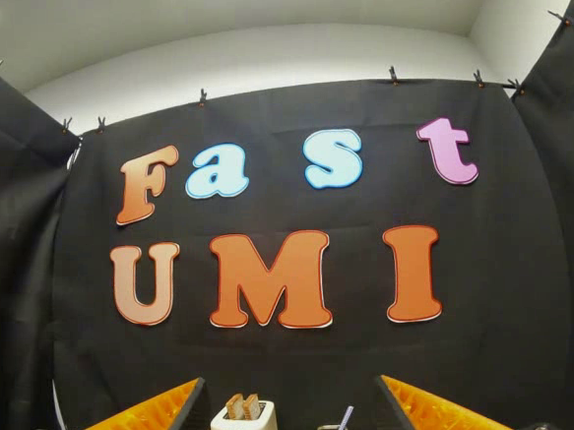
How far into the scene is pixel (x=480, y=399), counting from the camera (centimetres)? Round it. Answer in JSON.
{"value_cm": 63}
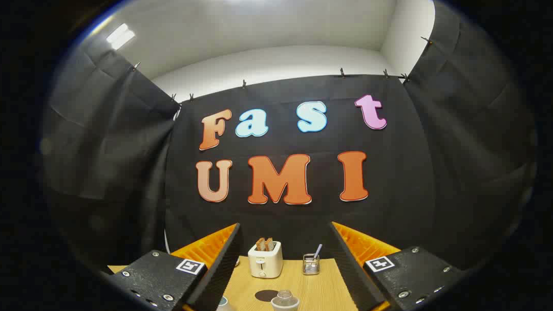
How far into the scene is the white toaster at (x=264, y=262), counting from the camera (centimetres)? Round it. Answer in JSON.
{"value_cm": 53}
